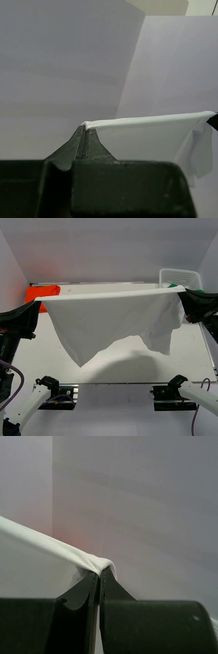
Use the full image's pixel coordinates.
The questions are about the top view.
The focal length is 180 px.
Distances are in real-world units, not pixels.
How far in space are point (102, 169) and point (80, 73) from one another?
2.947 ft

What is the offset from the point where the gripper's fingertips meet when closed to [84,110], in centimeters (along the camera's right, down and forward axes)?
(-12.0, -0.9, 85.9)

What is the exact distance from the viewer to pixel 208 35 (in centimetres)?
81.0

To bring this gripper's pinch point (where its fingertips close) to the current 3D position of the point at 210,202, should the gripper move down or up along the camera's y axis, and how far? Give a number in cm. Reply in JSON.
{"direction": "down", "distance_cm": 39.0}

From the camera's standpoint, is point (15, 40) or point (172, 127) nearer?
point (172, 127)

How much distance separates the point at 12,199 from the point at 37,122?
873 millimetres

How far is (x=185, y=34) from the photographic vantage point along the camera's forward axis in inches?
34.57

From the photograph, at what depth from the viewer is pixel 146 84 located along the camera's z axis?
1.033 metres

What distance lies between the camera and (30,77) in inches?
29.06

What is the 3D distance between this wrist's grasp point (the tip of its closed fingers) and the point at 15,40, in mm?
667

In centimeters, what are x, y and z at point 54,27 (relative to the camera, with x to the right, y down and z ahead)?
(-22.7, -34.2, 72.9)

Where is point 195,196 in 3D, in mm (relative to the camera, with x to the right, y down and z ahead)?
(398, 403, 844)

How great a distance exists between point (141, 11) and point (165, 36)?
0.700ft

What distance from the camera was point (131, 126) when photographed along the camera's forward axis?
0.267 metres

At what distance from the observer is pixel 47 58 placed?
0.759 m

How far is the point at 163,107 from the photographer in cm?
96.0

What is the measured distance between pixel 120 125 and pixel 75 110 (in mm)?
737

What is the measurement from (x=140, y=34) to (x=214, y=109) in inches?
22.76

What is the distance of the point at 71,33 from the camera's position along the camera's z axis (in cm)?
78.7

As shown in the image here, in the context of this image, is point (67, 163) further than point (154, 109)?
No

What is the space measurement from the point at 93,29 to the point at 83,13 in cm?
8.8

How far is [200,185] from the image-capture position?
32.68 inches

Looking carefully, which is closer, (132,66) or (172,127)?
(172,127)

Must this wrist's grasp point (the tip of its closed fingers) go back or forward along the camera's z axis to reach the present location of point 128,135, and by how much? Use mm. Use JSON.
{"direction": "forward", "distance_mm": 121}

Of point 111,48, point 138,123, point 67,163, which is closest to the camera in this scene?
point 67,163

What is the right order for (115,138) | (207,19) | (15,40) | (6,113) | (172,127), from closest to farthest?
(115,138), (172,127), (15,40), (6,113), (207,19)

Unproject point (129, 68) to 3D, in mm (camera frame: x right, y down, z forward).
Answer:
(126, -250, 1116)
